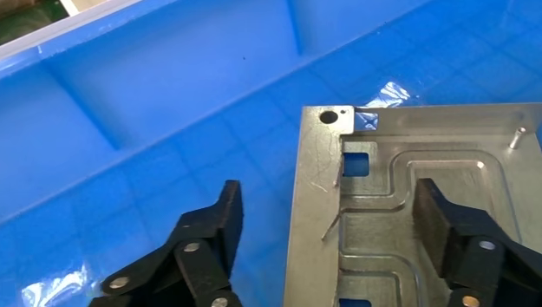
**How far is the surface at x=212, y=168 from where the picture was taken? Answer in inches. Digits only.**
8.5

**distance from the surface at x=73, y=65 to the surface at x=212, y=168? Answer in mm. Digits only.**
83

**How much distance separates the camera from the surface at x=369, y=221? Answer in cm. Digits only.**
16.6

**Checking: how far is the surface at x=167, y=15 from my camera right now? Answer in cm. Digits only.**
18.8

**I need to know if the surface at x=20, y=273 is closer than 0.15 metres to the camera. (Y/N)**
N.

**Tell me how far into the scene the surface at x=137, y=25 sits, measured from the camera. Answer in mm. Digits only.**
186

